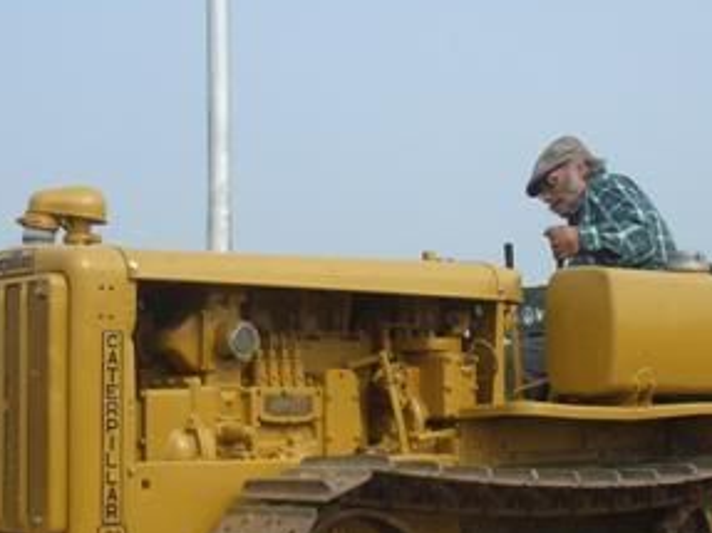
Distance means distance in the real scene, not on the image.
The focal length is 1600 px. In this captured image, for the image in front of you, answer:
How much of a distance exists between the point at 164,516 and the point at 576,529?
2203mm

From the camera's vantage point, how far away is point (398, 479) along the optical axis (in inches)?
247

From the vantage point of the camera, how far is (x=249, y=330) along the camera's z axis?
6.55m

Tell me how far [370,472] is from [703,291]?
83.3 inches

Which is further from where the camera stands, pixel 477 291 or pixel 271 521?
pixel 477 291

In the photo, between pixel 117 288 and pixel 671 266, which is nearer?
pixel 117 288

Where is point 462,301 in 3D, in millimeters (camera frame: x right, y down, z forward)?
(494, 162, 7419)

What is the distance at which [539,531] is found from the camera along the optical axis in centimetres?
724

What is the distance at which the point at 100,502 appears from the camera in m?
5.99

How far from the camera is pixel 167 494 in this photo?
612 centimetres

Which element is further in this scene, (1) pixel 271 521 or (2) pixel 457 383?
(2) pixel 457 383

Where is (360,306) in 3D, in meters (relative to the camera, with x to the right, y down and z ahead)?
(0.02, 0.18, 7.23)

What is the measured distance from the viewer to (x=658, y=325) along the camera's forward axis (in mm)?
7091

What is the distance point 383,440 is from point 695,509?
5.27 ft

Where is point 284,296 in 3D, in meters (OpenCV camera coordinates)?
(-0.31, 0.13, 6.92)

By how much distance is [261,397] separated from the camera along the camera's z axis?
6675 mm

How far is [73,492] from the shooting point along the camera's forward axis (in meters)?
5.98

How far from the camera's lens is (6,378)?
20.7 ft

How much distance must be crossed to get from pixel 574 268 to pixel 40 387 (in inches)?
95.4

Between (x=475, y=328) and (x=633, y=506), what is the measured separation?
109cm

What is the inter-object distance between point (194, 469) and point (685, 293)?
2.45 m
